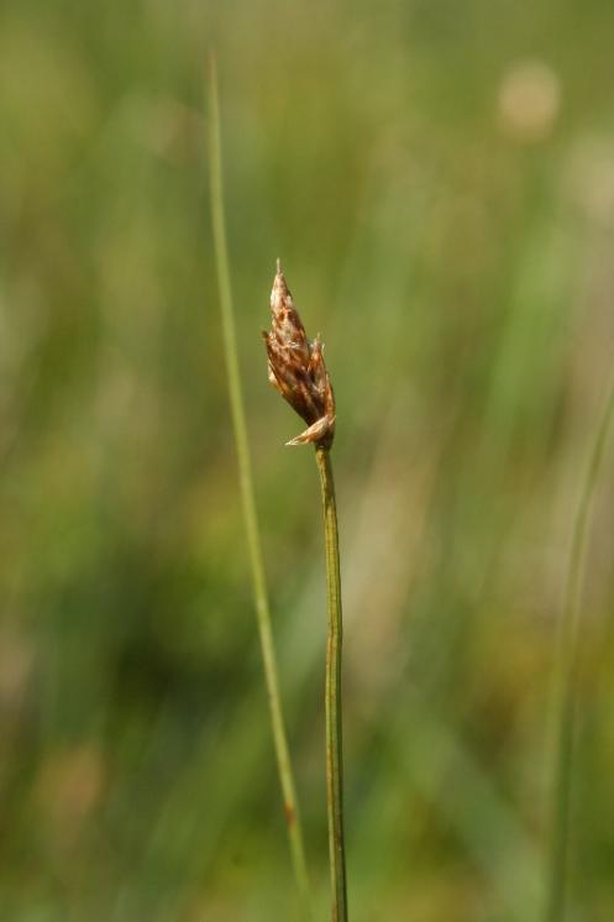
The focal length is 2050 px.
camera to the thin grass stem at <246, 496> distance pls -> Somewhere near 17.3 cm.
